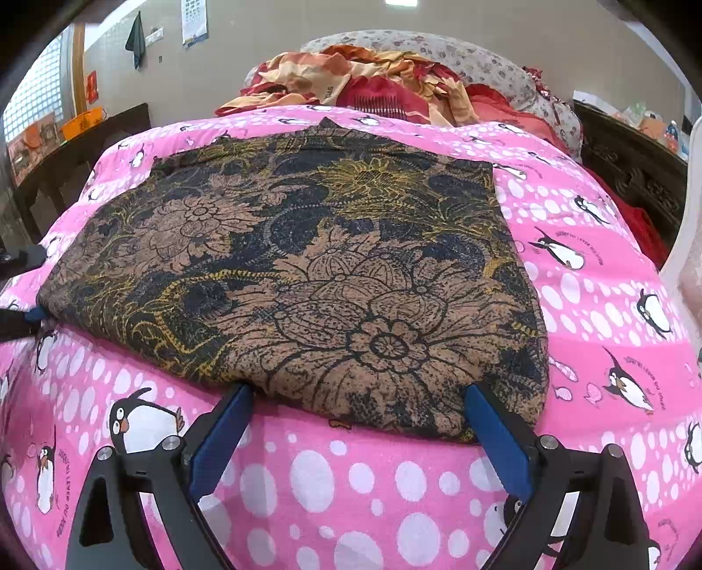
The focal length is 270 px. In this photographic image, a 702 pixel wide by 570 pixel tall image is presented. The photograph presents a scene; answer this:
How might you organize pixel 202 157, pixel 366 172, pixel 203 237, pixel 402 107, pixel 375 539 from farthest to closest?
pixel 402 107, pixel 202 157, pixel 366 172, pixel 203 237, pixel 375 539

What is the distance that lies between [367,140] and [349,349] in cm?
23.2

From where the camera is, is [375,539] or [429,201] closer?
[375,539]

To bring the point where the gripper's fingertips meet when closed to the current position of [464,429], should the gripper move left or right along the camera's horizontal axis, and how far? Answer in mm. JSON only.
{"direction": "right", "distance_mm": 43}

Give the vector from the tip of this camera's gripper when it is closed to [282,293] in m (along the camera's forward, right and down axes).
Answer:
(0.006, -0.037, -0.044)

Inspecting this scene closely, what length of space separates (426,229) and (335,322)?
0.095 metres

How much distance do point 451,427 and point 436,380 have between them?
20mm

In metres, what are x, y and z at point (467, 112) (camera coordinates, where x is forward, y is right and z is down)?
(0.586, 0.334, -0.573)

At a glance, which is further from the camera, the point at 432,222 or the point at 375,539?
the point at 432,222

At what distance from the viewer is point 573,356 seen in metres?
0.122

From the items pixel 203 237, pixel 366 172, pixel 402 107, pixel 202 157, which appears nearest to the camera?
pixel 203 237

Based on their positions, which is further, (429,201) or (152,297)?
(429,201)

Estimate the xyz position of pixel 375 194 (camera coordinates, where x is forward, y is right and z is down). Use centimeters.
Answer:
(20.0, 1.7, -9.0)

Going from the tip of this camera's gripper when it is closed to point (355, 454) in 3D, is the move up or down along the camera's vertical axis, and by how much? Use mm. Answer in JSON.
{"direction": "down", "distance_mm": 20}

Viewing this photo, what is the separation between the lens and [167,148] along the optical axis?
0.288 metres

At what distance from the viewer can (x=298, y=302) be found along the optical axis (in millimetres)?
130

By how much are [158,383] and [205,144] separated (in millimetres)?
346

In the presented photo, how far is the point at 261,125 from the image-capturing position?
0.297 metres

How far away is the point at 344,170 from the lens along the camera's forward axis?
0.727 feet

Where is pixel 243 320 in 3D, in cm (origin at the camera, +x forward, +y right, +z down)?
(12.1, -5.2, 0.5)

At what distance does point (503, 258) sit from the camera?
0.146 metres

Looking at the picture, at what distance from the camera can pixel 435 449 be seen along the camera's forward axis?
9.4 centimetres

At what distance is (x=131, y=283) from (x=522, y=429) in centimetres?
22.5

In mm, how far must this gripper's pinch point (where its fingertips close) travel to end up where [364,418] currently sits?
31

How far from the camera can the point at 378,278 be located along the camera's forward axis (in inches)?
5.59

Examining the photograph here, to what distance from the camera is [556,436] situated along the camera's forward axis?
3.54 inches

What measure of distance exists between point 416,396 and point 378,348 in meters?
0.026
